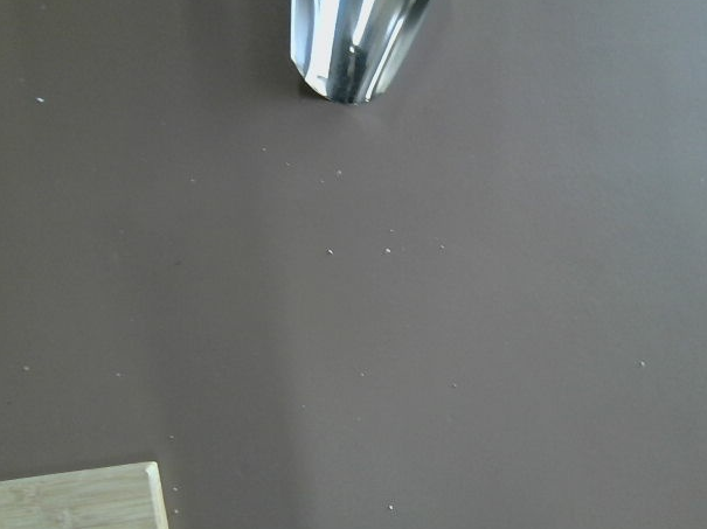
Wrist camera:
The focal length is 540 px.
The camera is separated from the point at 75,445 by 14.9 inches.
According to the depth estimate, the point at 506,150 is 14.5 inches from the camera.
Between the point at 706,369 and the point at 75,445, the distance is 17.4 inches.
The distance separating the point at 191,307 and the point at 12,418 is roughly 5.9 inches.
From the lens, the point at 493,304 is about 14.6 inches away.
